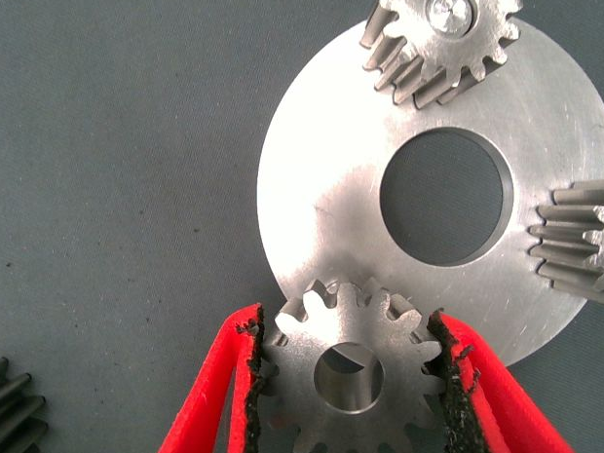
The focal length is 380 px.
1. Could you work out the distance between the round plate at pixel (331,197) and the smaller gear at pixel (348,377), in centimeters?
About 6.3cm, straight-line.
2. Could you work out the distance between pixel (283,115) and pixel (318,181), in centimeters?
About 2.6cm, straight-line.
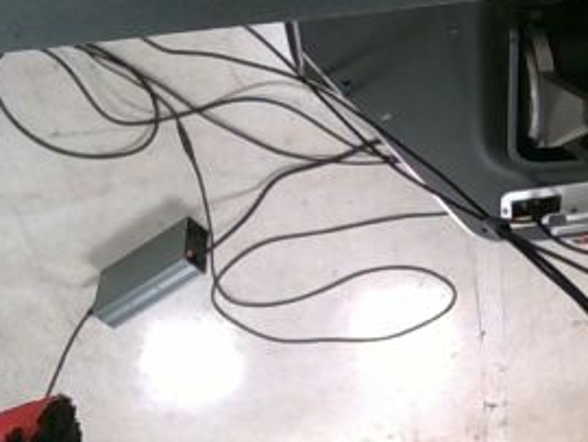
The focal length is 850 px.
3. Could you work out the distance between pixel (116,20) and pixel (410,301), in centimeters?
About 133.5cm, straight-line.
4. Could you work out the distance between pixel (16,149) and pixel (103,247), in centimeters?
About 22.1cm, straight-line.
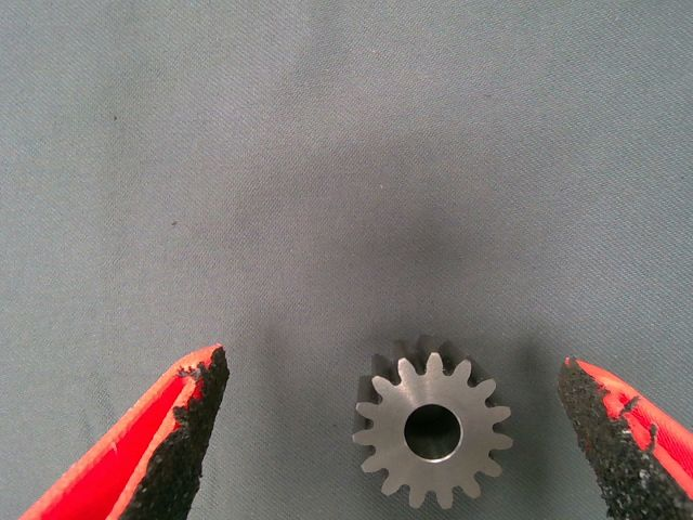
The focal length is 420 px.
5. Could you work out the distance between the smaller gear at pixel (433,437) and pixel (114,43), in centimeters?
About 16.0cm, straight-line.
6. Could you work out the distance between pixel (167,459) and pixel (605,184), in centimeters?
About 14.2cm, straight-line.
